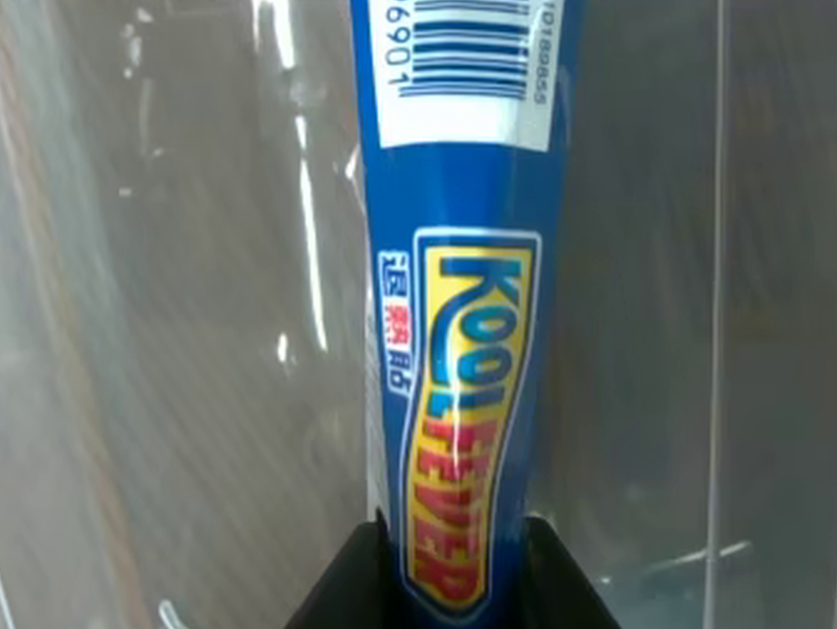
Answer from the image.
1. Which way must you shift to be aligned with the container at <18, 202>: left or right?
Left
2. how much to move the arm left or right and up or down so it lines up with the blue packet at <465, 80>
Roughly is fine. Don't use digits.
Two millimetres to the right and fifty-nine millimetres up
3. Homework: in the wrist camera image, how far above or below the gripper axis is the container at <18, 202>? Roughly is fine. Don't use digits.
Eighteen millimetres up
